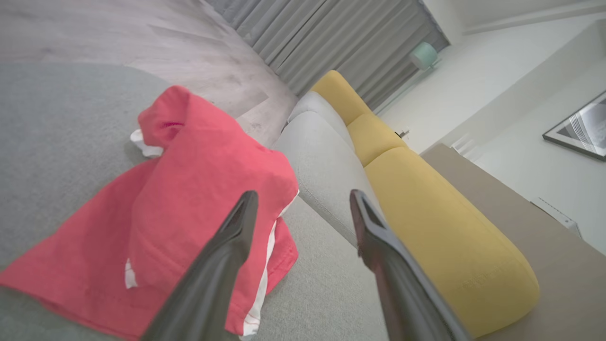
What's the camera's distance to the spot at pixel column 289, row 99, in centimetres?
Roughly 289.4 centimetres.
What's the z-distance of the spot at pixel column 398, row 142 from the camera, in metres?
It's roughly 1.728 metres from the lens.
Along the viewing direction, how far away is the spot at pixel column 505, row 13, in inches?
Depth: 88.2 inches.
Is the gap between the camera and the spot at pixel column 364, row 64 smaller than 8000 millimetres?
Yes
